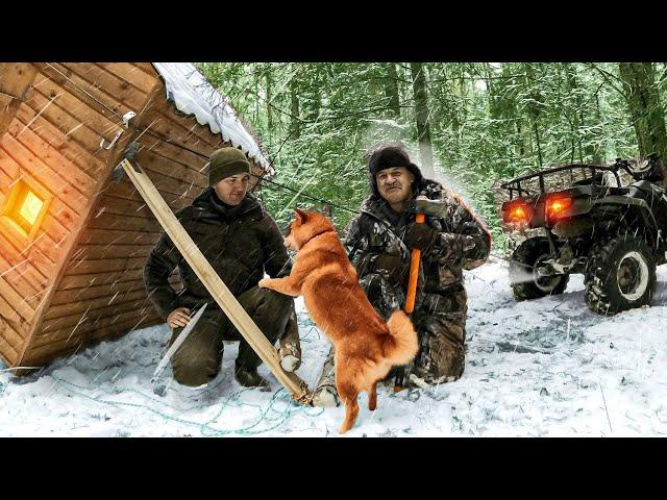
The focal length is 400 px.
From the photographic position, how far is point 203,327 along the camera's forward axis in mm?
2254

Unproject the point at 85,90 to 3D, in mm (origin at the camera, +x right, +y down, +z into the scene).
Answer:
(-1297, -838, 2074)

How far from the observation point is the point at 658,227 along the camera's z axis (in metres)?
3.13

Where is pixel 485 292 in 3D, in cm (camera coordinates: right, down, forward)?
(155, 43, 404)

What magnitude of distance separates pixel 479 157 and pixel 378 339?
3.12m

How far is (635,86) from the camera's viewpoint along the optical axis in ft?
9.37

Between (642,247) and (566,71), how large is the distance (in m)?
1.54

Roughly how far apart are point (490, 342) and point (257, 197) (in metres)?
1.89

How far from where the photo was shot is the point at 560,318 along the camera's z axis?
3076 millimetres

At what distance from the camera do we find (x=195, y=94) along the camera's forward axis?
2.45 meters

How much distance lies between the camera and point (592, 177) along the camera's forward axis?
2.99m

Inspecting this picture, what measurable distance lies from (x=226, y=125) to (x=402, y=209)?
1416mm

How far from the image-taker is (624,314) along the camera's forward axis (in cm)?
272

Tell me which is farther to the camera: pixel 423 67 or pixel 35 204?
pixel 423 67

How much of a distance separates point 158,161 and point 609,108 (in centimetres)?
358

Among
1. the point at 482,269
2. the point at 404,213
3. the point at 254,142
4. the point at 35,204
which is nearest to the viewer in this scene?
the point at 404,213

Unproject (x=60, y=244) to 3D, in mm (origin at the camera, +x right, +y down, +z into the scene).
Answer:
(-1567, -33, 2275)

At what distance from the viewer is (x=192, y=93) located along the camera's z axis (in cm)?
239

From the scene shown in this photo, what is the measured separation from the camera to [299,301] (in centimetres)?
317

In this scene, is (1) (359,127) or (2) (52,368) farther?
(1) (359,127)

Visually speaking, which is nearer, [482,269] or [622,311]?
[622,311]

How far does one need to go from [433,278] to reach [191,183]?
177 centimetres

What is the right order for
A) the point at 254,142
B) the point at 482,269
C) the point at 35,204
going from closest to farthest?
the point at 35,204, the point at 254,142, the point at 482,269
